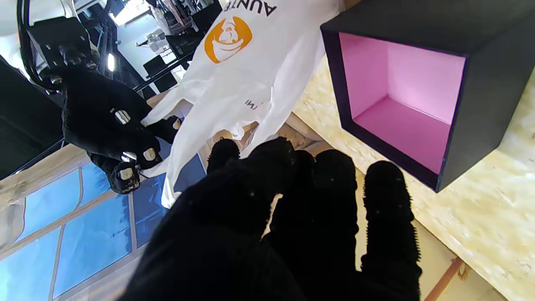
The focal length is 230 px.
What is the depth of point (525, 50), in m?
0.13
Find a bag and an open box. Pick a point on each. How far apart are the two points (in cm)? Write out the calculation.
Bag: at (251, 75), depth ≈ 22.4 cm
Open box: at (401, 108), depth ≈ 27.1 cm
Offset in the image plane ≈ 17.8 cm
Depth offset = 27.1 − 22.4 = 4.7 cm
Distance = √(offset in the image plane² + depth offset²) = √(17.8² + 4.7²) = 18.4 cm
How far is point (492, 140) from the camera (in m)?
0.18
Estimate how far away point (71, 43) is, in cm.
21.8
